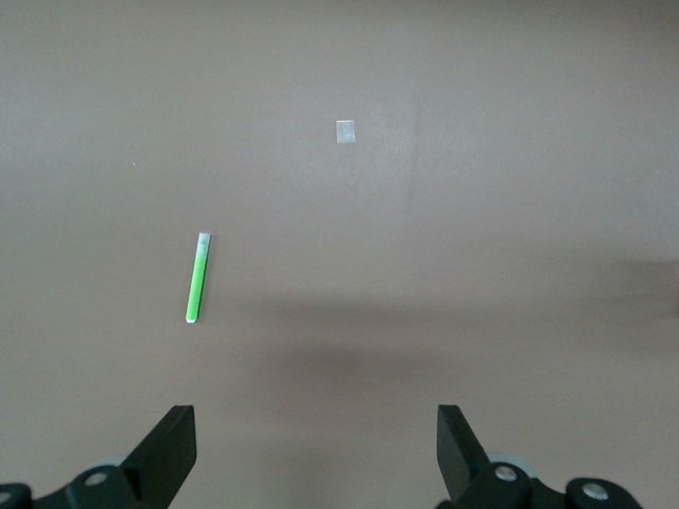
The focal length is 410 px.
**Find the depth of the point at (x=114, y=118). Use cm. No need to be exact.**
56 cm.

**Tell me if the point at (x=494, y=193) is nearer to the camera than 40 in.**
Yep.

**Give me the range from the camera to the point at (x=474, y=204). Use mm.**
552 mm.

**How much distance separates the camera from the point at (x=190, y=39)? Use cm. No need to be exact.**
54 cm.

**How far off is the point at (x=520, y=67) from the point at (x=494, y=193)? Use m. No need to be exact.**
0.16 m.

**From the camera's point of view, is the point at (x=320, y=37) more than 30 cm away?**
Yep.

